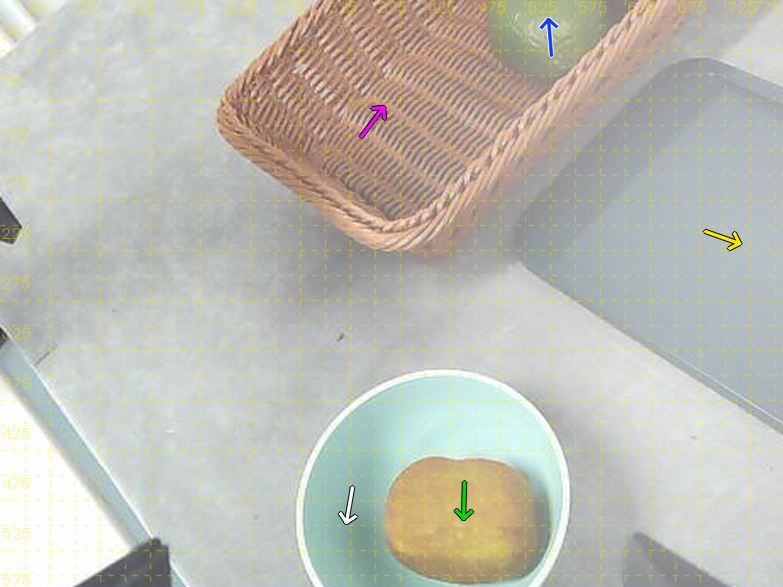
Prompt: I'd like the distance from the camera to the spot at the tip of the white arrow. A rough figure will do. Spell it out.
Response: three hundred sixty-four millimetres

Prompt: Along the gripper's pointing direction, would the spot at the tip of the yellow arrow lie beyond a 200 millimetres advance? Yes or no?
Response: yes

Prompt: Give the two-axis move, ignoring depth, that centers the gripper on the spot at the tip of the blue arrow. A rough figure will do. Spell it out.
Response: eighty-two millimetres to the right and one hundred three millimetres up

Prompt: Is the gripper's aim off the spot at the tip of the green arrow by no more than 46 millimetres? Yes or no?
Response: no

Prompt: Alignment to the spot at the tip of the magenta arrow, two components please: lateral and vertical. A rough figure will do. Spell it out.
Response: eight millimetres to the left and fifty-six millimetres up

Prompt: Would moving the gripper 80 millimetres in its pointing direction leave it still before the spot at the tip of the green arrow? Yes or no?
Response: yes

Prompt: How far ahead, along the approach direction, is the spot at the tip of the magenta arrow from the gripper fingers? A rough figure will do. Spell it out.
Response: four hundred twenty-eight millimetres

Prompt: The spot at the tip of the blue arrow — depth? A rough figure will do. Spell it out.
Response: four hundred seventeen millimetres

